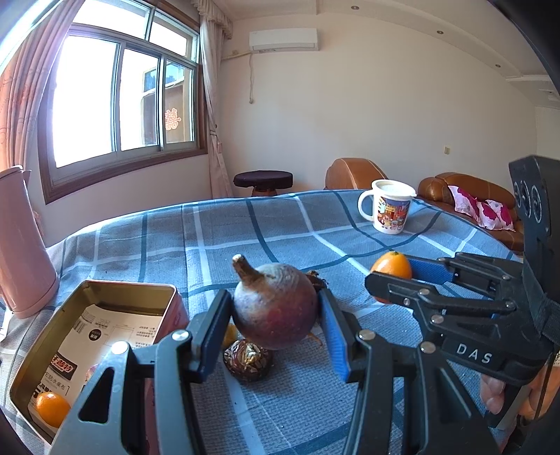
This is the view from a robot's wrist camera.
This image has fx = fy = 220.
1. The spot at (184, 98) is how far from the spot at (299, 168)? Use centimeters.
153.4 cm.
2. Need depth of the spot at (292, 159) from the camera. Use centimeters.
235.1 cm.
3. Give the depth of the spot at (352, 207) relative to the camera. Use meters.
0.463 m.
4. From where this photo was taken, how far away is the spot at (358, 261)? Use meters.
0.305 m.
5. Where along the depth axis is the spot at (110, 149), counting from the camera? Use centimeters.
101.2 cm.
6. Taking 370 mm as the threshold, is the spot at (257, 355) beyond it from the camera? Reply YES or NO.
NO.
